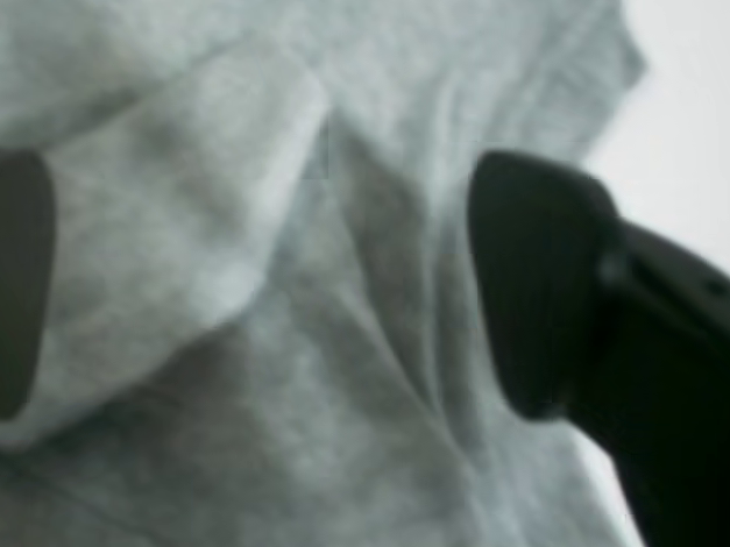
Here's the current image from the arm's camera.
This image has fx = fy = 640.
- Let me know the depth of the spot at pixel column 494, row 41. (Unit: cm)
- 19.5 centimetres.
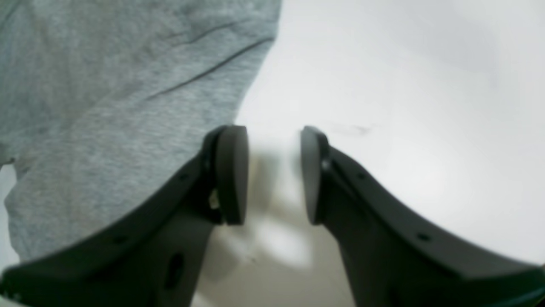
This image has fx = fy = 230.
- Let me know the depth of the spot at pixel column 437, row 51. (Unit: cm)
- 10.6 centimetres.
